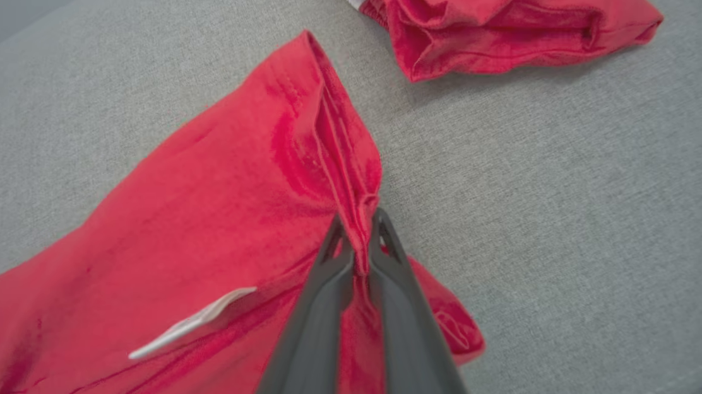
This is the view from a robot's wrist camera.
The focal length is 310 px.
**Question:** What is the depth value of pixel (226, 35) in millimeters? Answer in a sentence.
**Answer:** The camera's distance to pixel (226, 35) comes out to 220 mm.

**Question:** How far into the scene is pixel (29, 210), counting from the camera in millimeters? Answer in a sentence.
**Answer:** Seen from the camera, pixel (29, 210) lies at a depth of 204 mm.

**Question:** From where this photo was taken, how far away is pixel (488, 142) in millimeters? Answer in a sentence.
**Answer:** Relative to the camera, pixel (488, 142) sits at a depth of 170 mm.

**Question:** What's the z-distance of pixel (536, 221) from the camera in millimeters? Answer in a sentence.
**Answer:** The camera sees pixel (536, 221) at a depth of 158 mm.

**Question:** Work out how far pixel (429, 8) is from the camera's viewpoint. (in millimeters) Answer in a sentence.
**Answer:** Seen from the camera, pixel (429, 8) lies at a depth of 131 mm.

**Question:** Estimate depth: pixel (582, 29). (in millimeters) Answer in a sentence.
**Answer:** The z-distance from the camera to pixel (582, 29) is 151 mm.

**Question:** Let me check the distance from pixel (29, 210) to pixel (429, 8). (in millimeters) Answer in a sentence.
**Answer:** Taking depth into account, pixel (29, 210) and pixel (429, 8) are 280 mm apart.

